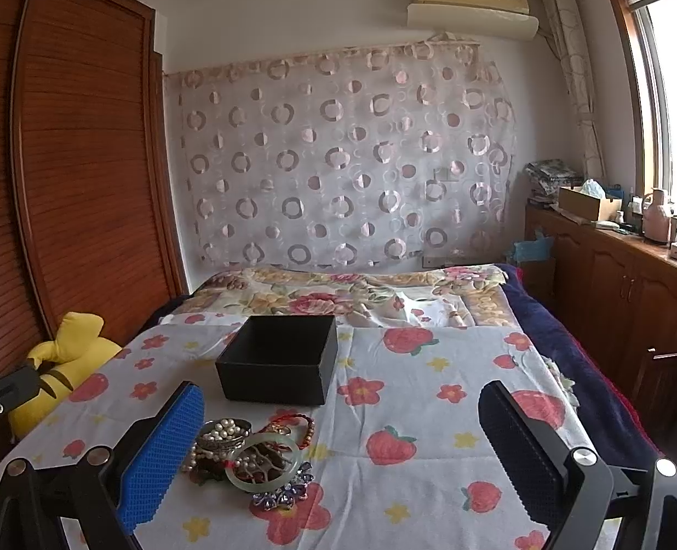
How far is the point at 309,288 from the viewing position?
57.59 inches

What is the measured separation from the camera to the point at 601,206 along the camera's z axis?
127.9cm

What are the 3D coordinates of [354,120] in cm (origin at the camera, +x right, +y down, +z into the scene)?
(9.7, -98.0, 198.4)

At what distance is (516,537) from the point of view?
0.565 feet

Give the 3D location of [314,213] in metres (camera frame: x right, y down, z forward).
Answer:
(-0.160, -0.403, 2.198)

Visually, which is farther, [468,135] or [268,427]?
[468,135]

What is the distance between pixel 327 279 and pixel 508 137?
1533 millimetres

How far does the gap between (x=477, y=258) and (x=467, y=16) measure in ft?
5.372

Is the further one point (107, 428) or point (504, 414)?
point (107, 428)

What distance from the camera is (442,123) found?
1.925 m

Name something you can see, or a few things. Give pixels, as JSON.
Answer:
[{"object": "black box", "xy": [278, 359]}]

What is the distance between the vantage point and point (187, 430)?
0.090 m

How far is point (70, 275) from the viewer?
0.798 m

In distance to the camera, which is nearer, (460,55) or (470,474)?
(470,474)

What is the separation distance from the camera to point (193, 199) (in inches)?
87.51

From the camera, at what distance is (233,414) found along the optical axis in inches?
13.91

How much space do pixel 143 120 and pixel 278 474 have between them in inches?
56.42

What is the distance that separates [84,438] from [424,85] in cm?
227.5
